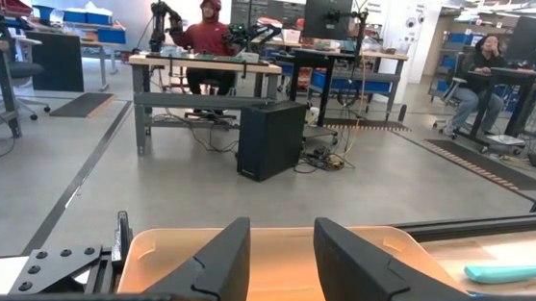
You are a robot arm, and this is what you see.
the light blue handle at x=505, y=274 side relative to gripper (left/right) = Right.
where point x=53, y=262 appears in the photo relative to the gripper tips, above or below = Below.
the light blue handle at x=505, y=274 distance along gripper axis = 19 cm.
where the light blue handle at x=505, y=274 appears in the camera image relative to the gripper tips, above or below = Below.
